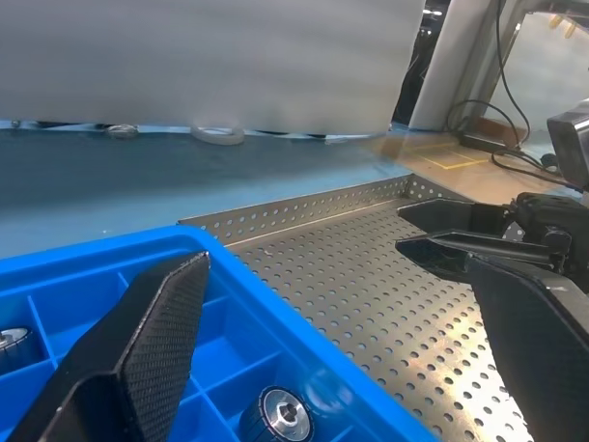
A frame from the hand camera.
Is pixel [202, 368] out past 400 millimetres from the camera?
Nope.

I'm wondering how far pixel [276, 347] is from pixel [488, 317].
152 millimetres.

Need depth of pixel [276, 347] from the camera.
224 millimetres.

